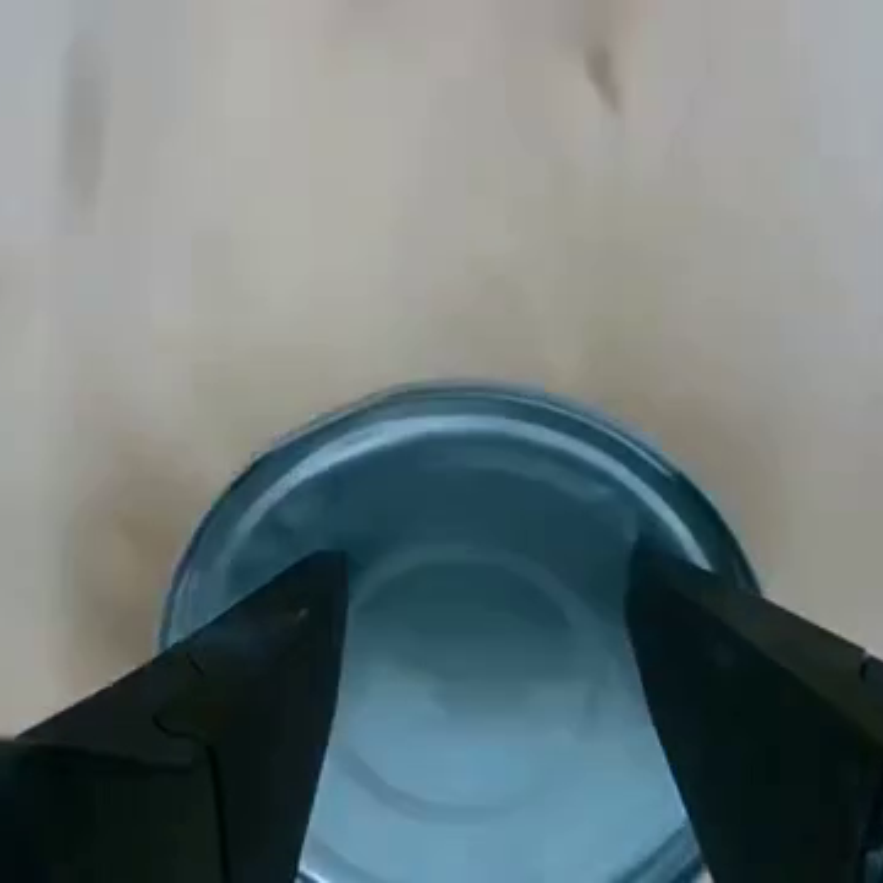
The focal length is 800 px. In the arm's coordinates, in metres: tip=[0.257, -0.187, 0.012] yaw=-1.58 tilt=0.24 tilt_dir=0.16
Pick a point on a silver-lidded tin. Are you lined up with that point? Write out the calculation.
Silver-lidded tin: pixel (447, 479)
Going straight down, the gripper lands at: (465, 575)
Offset right in the picture ≈ -0.002 m
Offset up in the picture ≈ 0.015 m
Picture right, in the arm's axes = (cos(yaw), sin(yaw)) = (cos(-1.58), sin(-1.58)) = (-0.009, -1.000)
Picture up, in the arm's axes = (-sin(yaw), cos(yaw)) = (1.000, -0.009)
Move = offset right * picture right + offset up * picture up = -0.002 * (-0.009, -1.000) + 0.015 * (1.000, -0.009) = (0.015, 0.002) m
Target = tip + move = (0.257, -0.187) + (0.015, 0.002) = (0.272, -0.185) m
Distance to move = sqrt(0.015^2 + 0.002^2) = 0.015 m
Lined up (within 0.02 m)? 0.015 < 0.02, so yes
